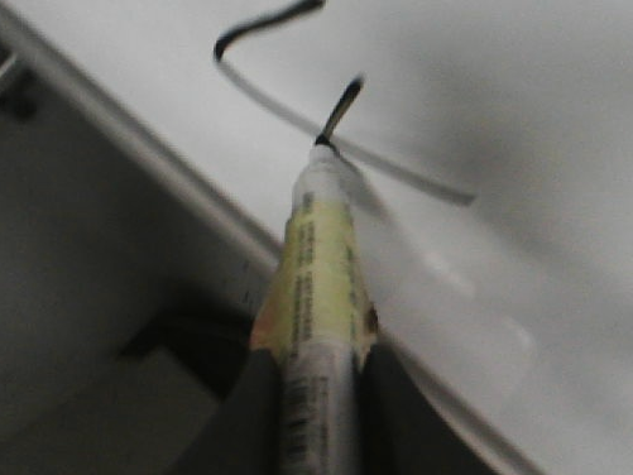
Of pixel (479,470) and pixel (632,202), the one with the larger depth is pixel (632,202).
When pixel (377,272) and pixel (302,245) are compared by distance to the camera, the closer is pixel (302,245).
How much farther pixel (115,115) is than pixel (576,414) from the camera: 7 centimetres.
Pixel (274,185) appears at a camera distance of 21 centimetres.
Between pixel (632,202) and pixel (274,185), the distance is 11 centimetres.
